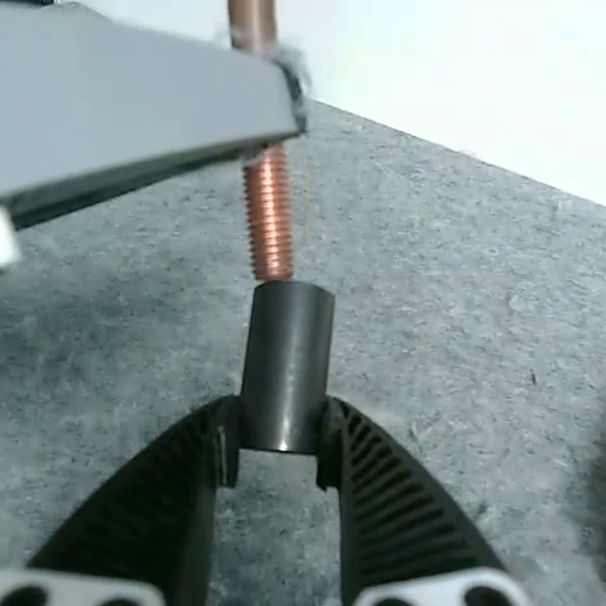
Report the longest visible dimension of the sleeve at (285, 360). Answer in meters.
0.037 meters.
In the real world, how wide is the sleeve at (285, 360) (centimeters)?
1.9 centimeters.
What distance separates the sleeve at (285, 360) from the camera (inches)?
4.9 inches.
